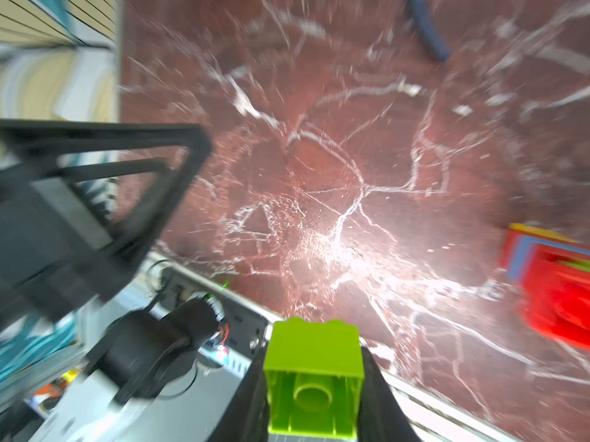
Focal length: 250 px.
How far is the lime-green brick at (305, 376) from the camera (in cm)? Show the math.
Actual size ≈ 3.2 cm
Edge pixels: (265, 374), (363, 381)
Size in pixels = √((363 − 265)² + (381 − 374)²) = 98 px
Depth = focal length × actual size ÷ size in pixels = 250 × 3.2 ÷ 98 = 8.2 cm
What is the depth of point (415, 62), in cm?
25.1
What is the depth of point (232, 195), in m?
0.351
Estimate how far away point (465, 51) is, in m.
0.236
